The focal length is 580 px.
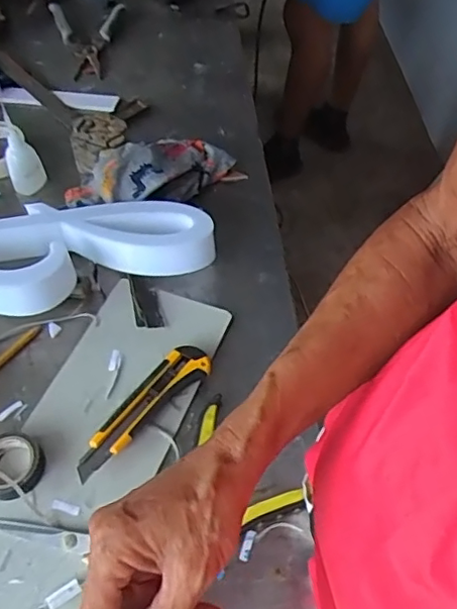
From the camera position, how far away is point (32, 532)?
50.9 centimetres

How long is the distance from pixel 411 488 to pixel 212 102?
0.708m

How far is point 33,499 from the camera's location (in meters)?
0.525

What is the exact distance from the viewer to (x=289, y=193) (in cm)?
176.9

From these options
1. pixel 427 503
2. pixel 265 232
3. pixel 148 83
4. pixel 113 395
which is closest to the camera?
pixel 427 503

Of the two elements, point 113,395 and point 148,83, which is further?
point 148,83

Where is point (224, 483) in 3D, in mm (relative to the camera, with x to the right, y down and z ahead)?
(-2, 100, 328)

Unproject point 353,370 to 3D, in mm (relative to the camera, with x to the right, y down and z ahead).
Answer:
(84, 44, 384)

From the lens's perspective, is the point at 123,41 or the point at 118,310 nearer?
the point at 118,310

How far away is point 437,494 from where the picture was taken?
0.279 meters

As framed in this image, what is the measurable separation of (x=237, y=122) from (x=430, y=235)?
0.514 m

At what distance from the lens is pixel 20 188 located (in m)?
0.747

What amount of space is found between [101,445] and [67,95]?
556 millimetres

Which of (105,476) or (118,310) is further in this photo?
(118,310)

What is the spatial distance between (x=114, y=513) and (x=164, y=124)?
63.2cm

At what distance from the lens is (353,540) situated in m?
0.315

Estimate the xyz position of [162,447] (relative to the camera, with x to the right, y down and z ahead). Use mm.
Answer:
(-61, 135, 552)

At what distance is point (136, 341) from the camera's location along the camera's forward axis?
2.028 feet

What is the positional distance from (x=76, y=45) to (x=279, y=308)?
590 mm

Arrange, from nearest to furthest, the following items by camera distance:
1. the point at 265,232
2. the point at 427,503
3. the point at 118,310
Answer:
the point at 427,503 < the point at 118,310 < the point at 265,232

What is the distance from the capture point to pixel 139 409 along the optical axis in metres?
0.560

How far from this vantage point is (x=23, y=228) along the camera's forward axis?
0.663 m

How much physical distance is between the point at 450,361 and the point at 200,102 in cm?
67.2
